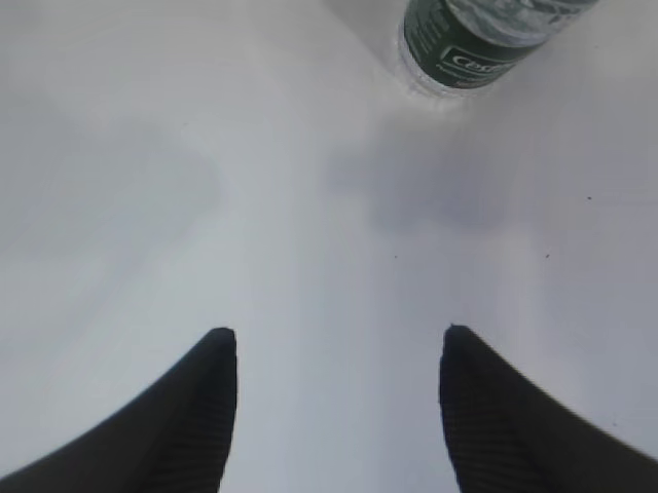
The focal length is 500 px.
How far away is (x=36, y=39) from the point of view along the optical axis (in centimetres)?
26.2

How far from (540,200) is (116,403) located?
0.818 ft

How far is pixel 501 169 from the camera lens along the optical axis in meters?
0.279

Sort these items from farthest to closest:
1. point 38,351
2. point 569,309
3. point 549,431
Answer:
point 569,309, point 38,351, point 549,431

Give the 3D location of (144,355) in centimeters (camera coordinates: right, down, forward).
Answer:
(-9.6, 6.5, 26.3)

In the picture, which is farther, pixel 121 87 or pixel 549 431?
pixel 121 87

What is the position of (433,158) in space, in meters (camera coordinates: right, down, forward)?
(0.057, -0.039, 0.277)

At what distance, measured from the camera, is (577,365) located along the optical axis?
280mm

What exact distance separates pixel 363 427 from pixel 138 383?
12.0 centimetres

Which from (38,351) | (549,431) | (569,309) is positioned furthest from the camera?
(569,309)

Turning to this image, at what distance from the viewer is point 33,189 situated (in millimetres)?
260

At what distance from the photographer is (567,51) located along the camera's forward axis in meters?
0.283

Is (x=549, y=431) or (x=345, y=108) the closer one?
(x=549, y=431)

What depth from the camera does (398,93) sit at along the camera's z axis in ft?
0.905

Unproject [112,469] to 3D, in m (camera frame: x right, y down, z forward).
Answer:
(-0.028, 0.031, 0.066)

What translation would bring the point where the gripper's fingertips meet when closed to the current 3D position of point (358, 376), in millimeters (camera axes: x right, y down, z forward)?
(13, 47, 150)

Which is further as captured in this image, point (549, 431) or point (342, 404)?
point (342, 404)

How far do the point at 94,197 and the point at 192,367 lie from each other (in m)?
0.196

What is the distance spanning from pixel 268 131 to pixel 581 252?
18.4 cm

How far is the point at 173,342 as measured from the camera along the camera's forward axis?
0.264m

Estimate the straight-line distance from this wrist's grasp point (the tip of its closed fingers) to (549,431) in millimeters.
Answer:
54

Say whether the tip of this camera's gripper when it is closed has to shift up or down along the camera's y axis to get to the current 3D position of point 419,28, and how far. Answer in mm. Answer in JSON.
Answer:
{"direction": "up", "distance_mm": 121}

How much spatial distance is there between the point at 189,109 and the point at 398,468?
0.723 feet

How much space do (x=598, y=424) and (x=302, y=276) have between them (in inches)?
7.16

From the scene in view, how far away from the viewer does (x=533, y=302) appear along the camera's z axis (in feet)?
0.915

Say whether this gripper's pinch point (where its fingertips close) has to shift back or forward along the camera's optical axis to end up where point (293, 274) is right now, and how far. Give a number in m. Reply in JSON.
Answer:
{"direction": "forward", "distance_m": 0.149}

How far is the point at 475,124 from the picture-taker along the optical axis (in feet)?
0.915
